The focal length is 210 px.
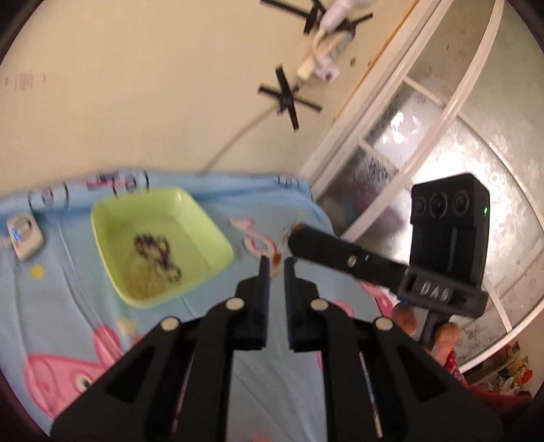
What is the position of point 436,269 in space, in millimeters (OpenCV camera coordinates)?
(125, 41, 123)

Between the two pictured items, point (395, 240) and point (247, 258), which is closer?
point (247, 258)

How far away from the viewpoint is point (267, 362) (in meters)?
0.239

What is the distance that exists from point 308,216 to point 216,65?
0.450 meters

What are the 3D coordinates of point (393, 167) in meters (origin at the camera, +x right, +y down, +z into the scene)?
(0.366, -0.148, 0.563)

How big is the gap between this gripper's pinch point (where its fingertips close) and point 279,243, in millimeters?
316

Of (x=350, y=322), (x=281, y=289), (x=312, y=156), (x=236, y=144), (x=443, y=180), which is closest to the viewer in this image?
(x=350, y=322)

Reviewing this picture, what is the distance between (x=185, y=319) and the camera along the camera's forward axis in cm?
23.2

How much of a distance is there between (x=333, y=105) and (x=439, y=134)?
1.060 ft

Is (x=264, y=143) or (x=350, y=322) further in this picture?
(x=264, y=143)

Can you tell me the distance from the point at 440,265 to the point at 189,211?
0.341m

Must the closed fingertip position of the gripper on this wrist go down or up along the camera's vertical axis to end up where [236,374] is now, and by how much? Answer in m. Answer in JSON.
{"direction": "down", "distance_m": 0.166}

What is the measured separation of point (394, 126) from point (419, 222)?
1.765 feet

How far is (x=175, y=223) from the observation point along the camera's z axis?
335 mm

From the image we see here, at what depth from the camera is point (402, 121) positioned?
0.519m

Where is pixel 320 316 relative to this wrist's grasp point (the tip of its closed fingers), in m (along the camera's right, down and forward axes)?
(0.017, 0.002, -0.060)

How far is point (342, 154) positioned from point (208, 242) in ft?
1.752

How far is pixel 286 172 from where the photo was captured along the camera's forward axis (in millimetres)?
659

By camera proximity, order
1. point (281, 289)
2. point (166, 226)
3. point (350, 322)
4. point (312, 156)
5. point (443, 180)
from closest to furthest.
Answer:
point (350, 322)
point (443, 180)
point (166, 226)
point (281, 289)
point (312, 156)

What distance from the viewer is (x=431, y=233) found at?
138 mm

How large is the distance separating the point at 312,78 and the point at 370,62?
29.1 centimetres

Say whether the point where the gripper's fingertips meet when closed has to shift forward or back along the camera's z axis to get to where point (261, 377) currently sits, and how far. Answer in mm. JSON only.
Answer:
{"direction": "forward", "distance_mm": 87}

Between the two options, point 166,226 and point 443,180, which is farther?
point 166,226

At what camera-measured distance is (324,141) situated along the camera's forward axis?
0.643 metres

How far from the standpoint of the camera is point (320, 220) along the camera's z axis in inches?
24.08

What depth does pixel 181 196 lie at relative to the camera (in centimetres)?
32.9

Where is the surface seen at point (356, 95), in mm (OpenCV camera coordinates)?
(255, -376, 541)
